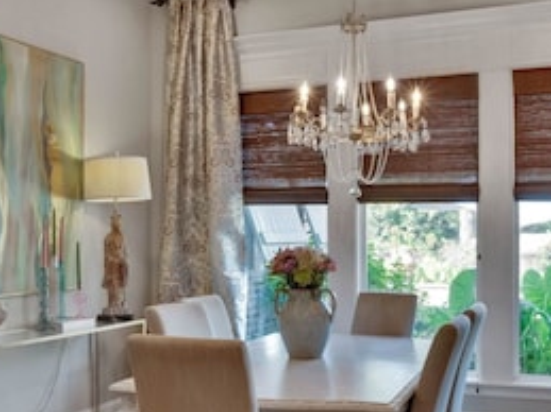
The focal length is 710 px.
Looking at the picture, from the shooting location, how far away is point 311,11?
4.88 metres

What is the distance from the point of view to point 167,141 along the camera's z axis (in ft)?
16.9

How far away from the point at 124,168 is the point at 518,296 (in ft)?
8.43

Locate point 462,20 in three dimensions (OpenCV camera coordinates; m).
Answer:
(1.18, -1.16, 4.44)

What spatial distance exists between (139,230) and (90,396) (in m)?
1.21

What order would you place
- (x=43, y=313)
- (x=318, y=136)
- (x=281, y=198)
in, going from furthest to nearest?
(x=281, y=198)
(x=43, y=313)
(x=318, y=136)

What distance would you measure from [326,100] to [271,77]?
458 mm

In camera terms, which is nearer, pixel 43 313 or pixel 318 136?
pixel 318 136

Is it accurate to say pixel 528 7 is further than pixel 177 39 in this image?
No

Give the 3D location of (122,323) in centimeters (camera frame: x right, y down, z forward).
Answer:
(-93, 72, 431)

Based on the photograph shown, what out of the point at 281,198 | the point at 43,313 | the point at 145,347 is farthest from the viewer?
the point at 281,198

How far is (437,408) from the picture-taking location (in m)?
2.48

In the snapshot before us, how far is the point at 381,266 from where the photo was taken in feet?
15.5

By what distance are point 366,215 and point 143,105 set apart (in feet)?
6.05

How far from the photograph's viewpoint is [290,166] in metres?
4.96

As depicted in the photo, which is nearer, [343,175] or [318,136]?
[318,136]

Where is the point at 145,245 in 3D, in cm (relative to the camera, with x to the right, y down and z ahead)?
(-94, 29, 519)

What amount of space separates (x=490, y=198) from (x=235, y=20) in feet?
7.17

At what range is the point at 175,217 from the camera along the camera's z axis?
5.03m

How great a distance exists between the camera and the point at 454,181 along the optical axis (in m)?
4.48

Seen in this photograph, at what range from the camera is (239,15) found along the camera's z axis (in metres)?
5.09

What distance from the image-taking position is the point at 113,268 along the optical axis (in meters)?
4.54

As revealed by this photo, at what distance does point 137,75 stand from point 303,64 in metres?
1.23
